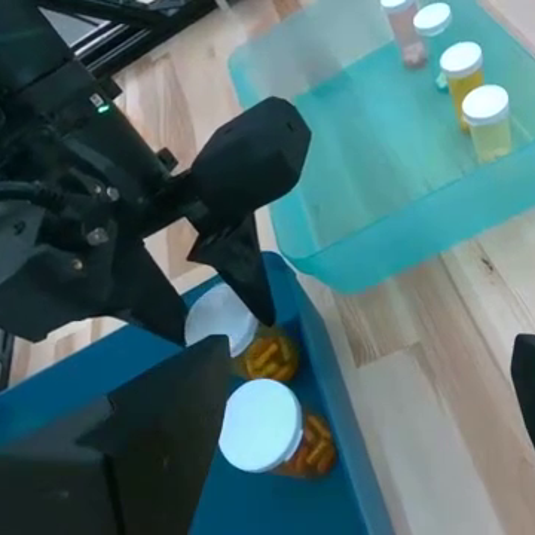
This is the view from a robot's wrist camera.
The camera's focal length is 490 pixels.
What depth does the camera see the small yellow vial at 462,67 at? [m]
0.312

